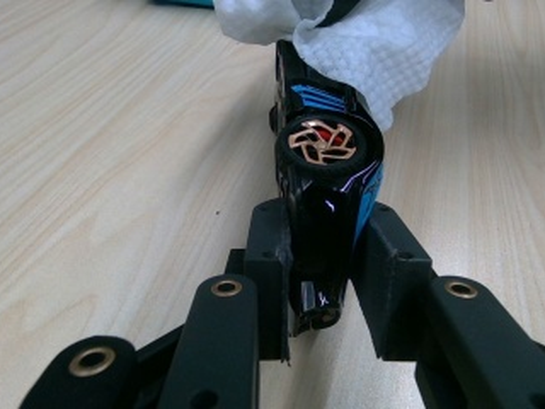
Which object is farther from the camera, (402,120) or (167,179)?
(402,120)

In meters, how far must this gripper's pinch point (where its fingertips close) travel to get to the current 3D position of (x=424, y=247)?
0.062

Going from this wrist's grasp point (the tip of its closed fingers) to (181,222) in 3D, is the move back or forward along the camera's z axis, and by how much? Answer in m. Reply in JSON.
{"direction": "forward", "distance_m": 0.043}

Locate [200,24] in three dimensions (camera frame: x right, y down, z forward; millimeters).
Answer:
(-53, -132, 272)

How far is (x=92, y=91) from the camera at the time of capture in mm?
214

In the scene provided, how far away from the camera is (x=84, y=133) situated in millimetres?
190

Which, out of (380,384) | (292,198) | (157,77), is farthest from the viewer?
(157,77)

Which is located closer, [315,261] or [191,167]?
[315,261]

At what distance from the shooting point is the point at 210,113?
0.203m

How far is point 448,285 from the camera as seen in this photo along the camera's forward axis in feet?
0.219

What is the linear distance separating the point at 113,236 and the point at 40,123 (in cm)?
9.0

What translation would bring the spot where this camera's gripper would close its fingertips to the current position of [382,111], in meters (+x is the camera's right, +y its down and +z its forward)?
(0.017, -0.033, -0.008)

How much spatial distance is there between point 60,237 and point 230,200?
0.227ft

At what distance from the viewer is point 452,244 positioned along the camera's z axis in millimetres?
150

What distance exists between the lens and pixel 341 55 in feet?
0.303

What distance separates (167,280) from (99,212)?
1.83 inches

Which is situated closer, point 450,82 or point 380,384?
point 380,384

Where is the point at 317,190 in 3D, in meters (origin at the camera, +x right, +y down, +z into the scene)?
(0.009, -0.003, 0.070)

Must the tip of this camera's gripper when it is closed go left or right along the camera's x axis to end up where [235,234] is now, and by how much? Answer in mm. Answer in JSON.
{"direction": "left", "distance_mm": 30}

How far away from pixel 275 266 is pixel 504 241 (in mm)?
128

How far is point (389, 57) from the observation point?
0.104 metres

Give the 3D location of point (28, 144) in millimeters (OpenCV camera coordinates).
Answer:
(-120, -30, 184)

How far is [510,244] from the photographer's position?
0.495ft

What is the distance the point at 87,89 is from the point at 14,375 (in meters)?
0.157

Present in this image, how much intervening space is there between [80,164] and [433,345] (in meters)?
0.168

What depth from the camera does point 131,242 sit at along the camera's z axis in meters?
0.148

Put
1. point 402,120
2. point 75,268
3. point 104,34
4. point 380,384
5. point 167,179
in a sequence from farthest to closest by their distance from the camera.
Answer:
point 104,34, point 402,120, point 167,179, point 75,268, point 380,384
